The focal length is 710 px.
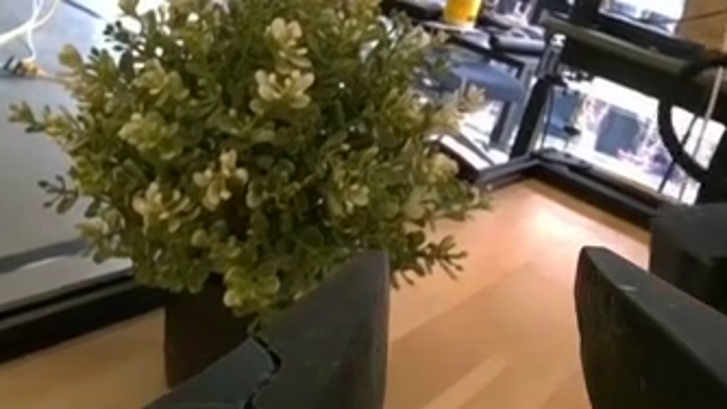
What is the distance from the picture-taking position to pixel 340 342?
0.076 meters

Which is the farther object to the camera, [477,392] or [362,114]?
[477,392]

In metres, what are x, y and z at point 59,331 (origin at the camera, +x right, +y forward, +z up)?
(-0.150, 0.365, -0.063)

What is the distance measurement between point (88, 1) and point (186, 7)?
3.423m

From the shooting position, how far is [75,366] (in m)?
0.353

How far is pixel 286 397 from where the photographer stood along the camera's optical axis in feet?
0.213

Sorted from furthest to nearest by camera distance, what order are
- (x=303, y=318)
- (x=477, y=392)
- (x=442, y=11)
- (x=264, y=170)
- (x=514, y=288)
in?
1. (x=442, y=11)
2. (x=514, y=288)
3. (x=477, y=392)
4. (x=264, y=170)
5. (x=303, y=318)

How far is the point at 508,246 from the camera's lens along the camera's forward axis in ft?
2.001

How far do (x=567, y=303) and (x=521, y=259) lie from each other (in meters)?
0.065

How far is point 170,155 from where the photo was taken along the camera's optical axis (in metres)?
0.268

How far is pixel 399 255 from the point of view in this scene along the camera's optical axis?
29.0 cm

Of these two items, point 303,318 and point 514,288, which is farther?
point 514,288

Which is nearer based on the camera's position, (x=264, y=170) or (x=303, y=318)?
(x=303, y=318)

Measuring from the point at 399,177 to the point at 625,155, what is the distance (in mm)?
2712

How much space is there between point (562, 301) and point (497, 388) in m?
0.141

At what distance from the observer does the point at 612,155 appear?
2805mm

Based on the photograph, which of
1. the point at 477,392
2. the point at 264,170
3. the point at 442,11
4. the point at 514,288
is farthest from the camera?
the point at 442,11

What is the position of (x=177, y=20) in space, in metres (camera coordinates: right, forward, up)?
(-0.078, 0.299, 0.078)

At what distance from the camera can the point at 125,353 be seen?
0.370 m

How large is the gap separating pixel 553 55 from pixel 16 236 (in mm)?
1311

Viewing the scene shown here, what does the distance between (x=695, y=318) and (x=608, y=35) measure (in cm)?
103.1

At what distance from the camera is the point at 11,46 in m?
2.785

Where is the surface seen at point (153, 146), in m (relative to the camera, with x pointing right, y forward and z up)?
(-0.078, 0.268, 0.022)
